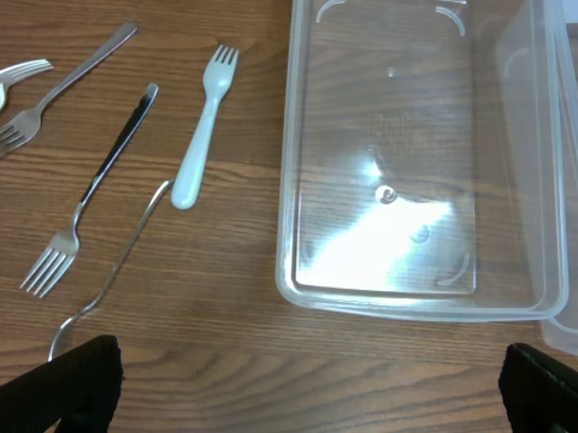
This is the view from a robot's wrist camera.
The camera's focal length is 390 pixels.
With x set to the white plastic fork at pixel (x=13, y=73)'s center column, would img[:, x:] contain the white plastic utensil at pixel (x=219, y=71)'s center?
Yes.
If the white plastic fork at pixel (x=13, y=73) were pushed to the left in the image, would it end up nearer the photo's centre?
No.
